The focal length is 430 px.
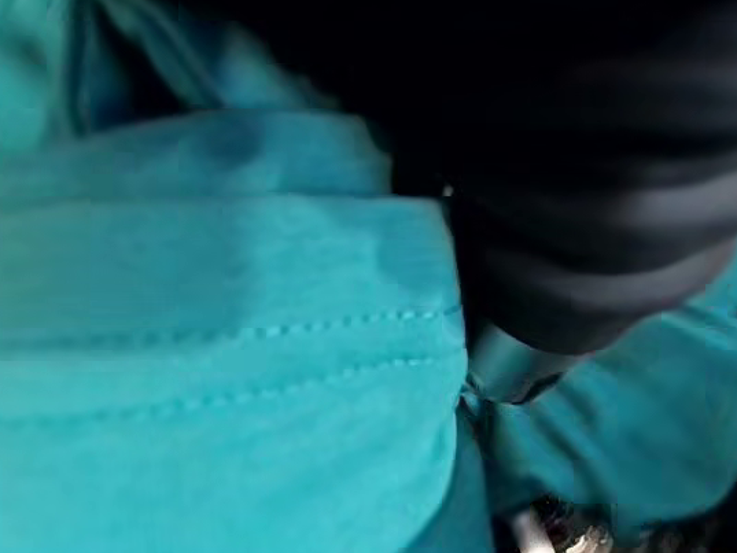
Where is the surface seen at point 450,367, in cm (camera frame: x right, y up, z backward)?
(1.2, -1.4, -6.4)

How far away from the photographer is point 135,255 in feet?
0.154

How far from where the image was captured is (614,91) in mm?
42

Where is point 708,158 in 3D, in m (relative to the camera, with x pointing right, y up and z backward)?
(0.036, 0.012, -0.046)

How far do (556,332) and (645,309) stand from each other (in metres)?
0.012

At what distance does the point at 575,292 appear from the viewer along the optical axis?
0.203ft

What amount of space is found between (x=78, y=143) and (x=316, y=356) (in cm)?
3.7

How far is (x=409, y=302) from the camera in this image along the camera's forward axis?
58 millimetres

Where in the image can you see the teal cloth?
(190, 345)

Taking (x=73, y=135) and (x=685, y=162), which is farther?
(x=73, y=135)

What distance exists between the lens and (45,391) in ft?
0.149

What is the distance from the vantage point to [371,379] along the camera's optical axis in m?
0.060

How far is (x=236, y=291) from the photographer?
1.92 inches

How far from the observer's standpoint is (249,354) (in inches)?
1.95
